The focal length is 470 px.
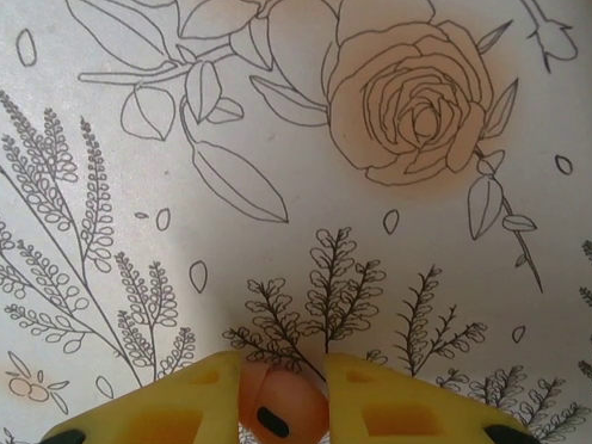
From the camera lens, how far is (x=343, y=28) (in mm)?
68

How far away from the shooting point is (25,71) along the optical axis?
0.229 ft

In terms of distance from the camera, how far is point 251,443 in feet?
0.359

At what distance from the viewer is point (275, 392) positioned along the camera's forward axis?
0.093 meters

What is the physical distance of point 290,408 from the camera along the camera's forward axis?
9.3 centimetres

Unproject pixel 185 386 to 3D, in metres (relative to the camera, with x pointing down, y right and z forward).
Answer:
(0.027, -0.018, 0.077)

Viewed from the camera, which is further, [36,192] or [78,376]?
[78,376]

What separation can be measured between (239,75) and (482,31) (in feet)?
0.122

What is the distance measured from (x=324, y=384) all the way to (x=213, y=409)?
1.29 inches

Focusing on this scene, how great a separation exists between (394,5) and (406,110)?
16 millimetres

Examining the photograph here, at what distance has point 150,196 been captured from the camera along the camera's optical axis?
80mm

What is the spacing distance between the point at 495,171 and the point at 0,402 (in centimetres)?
11.4

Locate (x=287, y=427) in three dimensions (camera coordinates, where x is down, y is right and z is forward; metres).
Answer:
(0.040, -0.002, 0.094)

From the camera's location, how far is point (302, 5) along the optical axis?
0.067 m

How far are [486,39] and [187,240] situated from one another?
0.059 metres

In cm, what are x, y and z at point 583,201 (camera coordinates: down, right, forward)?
(-0.4, 5.0, 8.2)

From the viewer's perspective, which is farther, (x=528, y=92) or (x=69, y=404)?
(x=69, y=404)

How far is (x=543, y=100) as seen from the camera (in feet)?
0.243

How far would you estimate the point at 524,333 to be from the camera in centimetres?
9.6

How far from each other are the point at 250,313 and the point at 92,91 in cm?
5.0

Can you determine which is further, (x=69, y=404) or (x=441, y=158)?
(x=69, y=404)
